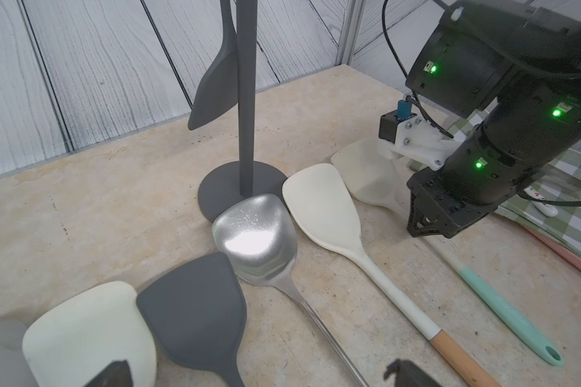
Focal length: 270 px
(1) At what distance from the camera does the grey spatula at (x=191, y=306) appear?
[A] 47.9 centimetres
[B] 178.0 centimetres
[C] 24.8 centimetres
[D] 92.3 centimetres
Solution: C
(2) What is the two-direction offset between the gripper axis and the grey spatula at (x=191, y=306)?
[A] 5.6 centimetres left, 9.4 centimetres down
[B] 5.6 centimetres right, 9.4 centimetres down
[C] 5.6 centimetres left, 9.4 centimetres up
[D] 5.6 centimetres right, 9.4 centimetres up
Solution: A
